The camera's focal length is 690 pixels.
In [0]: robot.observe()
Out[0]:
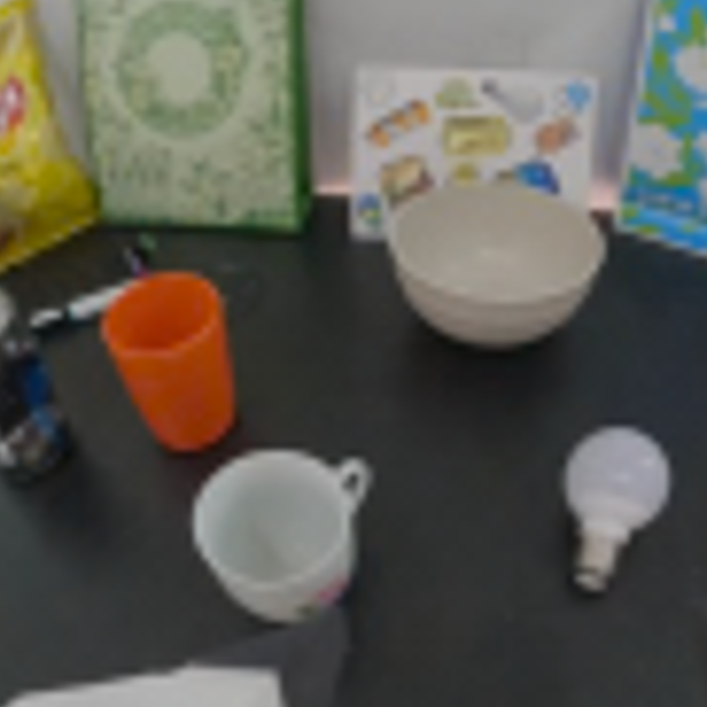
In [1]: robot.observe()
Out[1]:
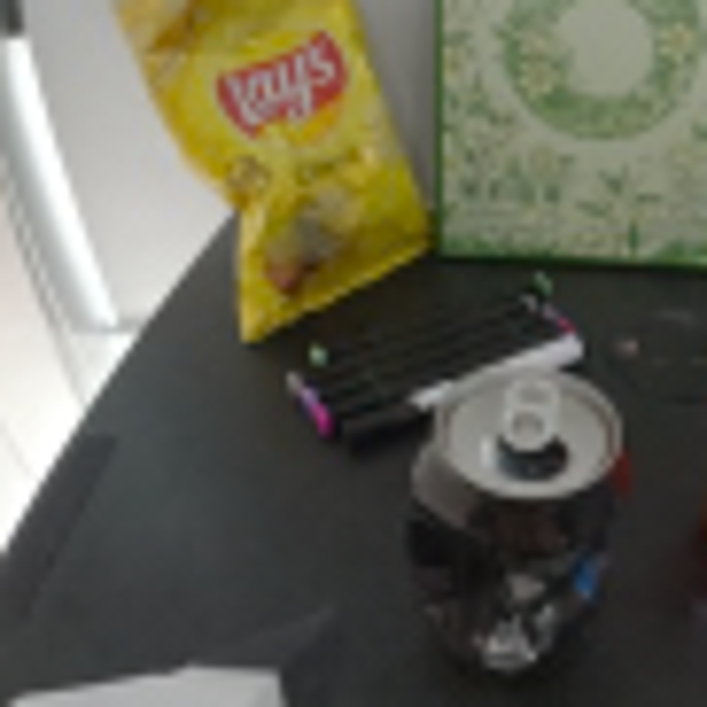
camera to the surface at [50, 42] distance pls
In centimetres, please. 49.4 cm.
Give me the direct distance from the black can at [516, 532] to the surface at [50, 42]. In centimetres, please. 53.8 cm.
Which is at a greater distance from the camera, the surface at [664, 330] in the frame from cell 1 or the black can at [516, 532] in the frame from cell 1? The surface at [664, 330] in the frame from cell 1.
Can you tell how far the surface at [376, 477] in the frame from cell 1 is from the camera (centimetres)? 32.4 cm.
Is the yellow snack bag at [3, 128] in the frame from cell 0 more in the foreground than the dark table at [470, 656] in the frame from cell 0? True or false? False.
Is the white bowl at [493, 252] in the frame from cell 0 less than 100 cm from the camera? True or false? True.
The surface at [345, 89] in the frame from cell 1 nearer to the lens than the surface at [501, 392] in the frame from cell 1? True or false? False.
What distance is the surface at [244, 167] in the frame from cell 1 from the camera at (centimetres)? 37.1 cm.
